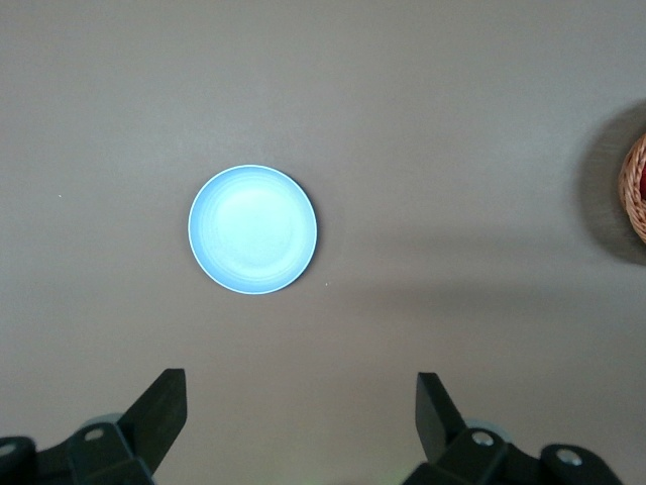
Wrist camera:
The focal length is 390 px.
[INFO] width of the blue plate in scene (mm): 196
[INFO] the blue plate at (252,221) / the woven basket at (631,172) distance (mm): 546
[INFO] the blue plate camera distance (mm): 612
